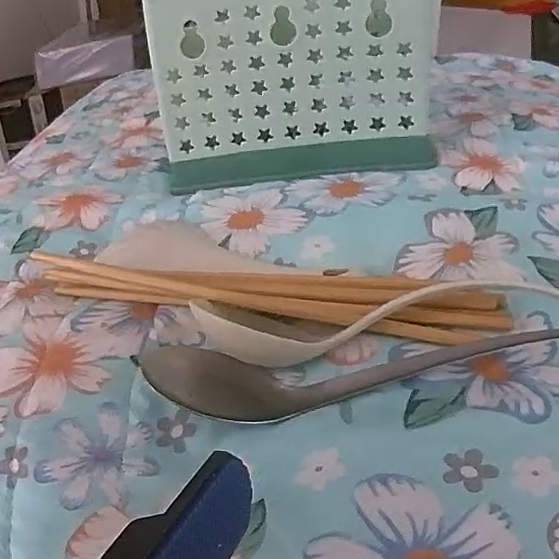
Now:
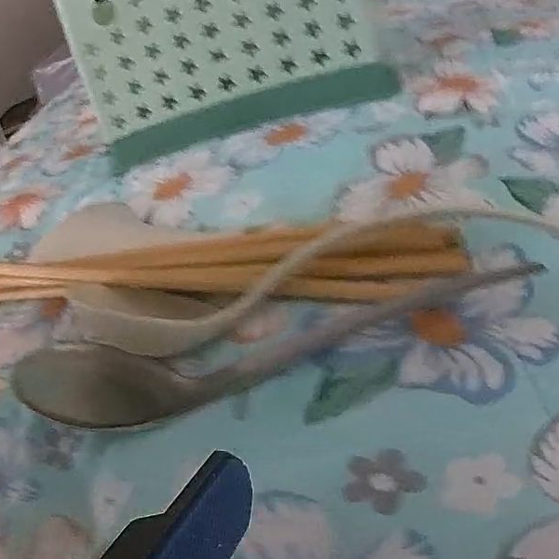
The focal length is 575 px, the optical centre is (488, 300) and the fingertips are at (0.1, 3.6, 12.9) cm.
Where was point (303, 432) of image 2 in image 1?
[404, 434]
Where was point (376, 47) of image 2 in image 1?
[426, 123]
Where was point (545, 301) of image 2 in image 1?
out of view
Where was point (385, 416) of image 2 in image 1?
[464, 427]
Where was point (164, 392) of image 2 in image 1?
[271, 396]
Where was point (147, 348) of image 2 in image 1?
[259, 359]
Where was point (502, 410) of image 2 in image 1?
[546, 428]
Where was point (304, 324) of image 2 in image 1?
[391, 355]
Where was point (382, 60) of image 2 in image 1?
[427, 133]
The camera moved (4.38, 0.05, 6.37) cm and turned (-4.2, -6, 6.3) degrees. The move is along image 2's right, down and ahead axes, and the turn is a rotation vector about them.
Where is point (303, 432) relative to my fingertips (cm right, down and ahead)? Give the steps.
Match in image 1: (404, 434)
Lens distortion: noticeable, but triangulation still works here
With the camera's turn undone = (404, 434) rotated by (4.2, 6, -6.3) degrees = (478, 394)
Parallax in x = 478 - 303 = 175 px
Pixels from centre = 478 - 488 = -10 px
Depth = (focal length * move right - pixels from centre * move ahead) / parallax = (575 * 4.38 - (-10) * 6.37) / 175 = (2518.5 - (-63.7)) / 175 = 2582.2 / 175 = 14.8 cm
Right of the camera: about -5.0 cm
Down from the camera: about 3.6 cm
From the fingertips = (right, down, depth) - fingertips = (-5.0, 3.6, 14.8) - (0.1, 3.6, 12.9) = (-5.1, 0.0, 1.9) cm
Would the fingertips close on that exact spot? no
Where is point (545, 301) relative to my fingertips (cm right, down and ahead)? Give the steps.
Match in image 1: out of view, so can't triangulate
Depth: about 18.1 cm
Right of the camera = (x - centre x) * depth / focal length = (545 - 488) * 18.1 / 575 = 1.8 cm
Down from the camera = (y - centre y) * depth / focal length = (301 - 300) * 18.1 / 575 = 0.0 cm
From the fingertips = (right, down, depth) - fingertips = (1.8, 0.0, 18.1) - (0.1, 3.6, 12.9) = (1.7, -3.6, 5.2) cm
Would the fingertips close on that exact spot? no
